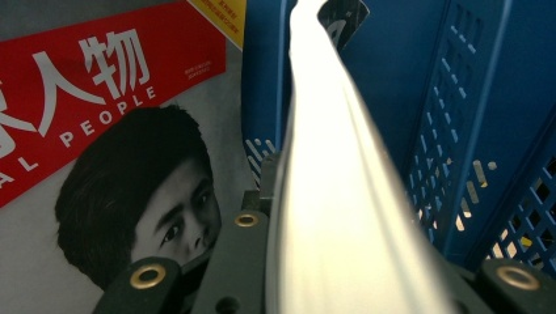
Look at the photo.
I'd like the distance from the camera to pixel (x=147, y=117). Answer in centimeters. approx. 15.5cm
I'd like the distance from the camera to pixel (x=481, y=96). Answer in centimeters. approx. 11.0cm
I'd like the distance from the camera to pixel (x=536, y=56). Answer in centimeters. approx. 17.7cm
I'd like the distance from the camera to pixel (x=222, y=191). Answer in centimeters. approx. 23.0cm
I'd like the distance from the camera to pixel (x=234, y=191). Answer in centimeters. approx. 24.6cm
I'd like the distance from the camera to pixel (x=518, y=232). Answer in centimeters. approx. 21.7cm
